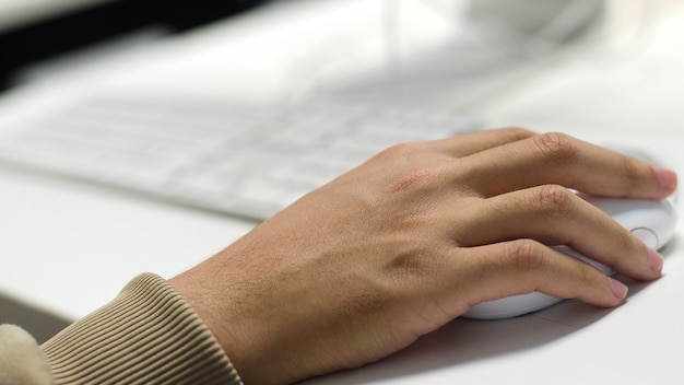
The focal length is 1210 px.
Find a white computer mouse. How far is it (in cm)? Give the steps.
Location: (625, 214)
Edges: (468, 317), (671, 203)
Apparent size = sqrt((671 - 468)^2 + (317 - 203)^2) = 233 px
True size ≈ 8.8 cm
Distance = focal length * true size / apparent size = 1210 * 8.8 / 233 = 45.7 cm
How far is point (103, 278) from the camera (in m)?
0.500
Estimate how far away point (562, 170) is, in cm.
45.4
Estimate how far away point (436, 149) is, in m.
0.487
